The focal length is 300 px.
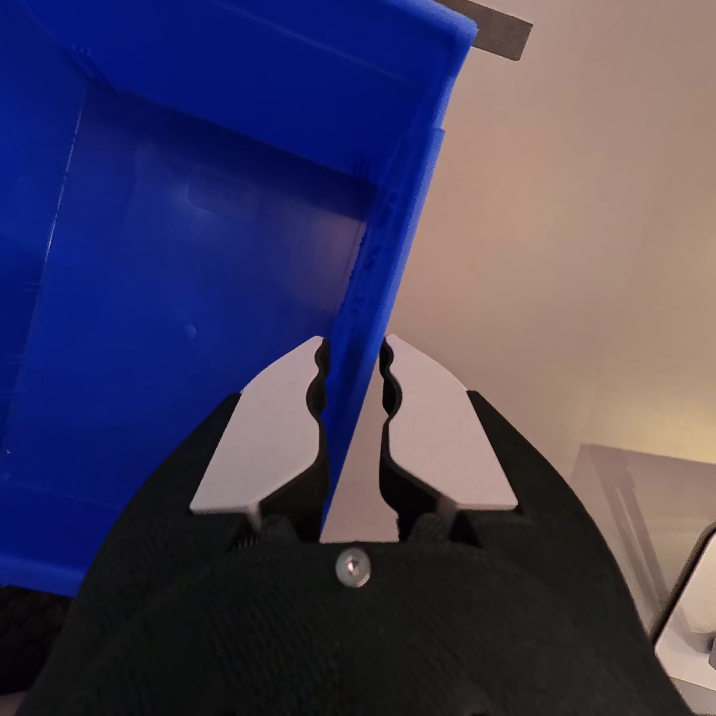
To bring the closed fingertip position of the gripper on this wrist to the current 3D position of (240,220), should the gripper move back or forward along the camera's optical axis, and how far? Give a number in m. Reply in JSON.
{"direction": "forward", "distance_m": 0.049}

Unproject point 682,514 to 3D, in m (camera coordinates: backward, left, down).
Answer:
(-0.283, -0.306, 0.147)

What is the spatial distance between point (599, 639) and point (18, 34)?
0.975ft

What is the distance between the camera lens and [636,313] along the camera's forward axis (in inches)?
9.96

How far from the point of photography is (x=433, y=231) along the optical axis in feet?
0.681

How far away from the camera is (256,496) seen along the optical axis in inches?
2.56

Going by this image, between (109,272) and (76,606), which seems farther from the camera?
(109,272)

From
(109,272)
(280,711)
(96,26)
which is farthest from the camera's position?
(109,272)

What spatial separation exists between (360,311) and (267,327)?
84 millimetres

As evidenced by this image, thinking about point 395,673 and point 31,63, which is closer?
point 395,673

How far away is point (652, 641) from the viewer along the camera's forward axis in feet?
0.979

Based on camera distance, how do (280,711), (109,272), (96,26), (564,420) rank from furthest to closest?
1. (564,420)
2. (109,272)
3. (96,26)
4. (280,711)

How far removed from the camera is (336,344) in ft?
0.584

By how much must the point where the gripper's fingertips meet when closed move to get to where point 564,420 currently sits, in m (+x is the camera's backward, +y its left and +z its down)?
(-0.085, -0.159, 0.055)

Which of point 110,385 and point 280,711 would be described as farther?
point 110,385

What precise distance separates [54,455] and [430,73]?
0.301 meters

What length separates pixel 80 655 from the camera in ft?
0.144

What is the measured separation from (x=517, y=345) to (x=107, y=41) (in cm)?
29.3

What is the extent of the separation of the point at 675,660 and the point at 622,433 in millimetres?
247

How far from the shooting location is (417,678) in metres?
0.039

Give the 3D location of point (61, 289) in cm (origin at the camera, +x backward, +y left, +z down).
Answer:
(-18.9, 18.7, -4.3)

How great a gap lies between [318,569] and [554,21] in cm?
32.9

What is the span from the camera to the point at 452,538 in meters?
0.067

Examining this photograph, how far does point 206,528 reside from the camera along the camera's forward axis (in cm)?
6.0

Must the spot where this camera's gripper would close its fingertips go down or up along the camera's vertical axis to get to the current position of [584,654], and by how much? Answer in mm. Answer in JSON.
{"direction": "down", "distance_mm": 47}

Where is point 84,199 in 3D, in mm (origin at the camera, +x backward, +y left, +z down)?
(-185, 169, -98)

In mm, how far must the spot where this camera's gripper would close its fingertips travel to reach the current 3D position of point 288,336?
75
